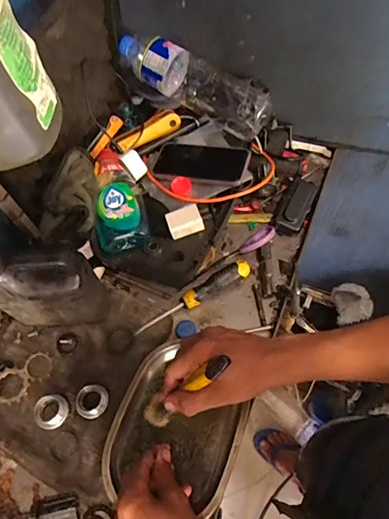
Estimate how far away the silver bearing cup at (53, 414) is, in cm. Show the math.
Opposite edges: (51, 394), (51, 430)
Physical size ≈ 4.7 cm
Size in pixels = 430 - 394 = 36 px
Focal length ≈ 400 px
Distance = focal length * physical size / size in pixels = 400 * 4.7 / 36 = 52.2 cm
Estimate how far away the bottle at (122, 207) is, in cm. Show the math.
Opposite edges: (106, 148), (129, 251)
Physical size ≈ 16.0 cm
Size in pixels = sqrt((129 - 106)^2 + (251 - 148)^2) = 106 px
Distance = focal length * physical size / size in pixels = 400 * 16.0 / 106 = 60.4 cm
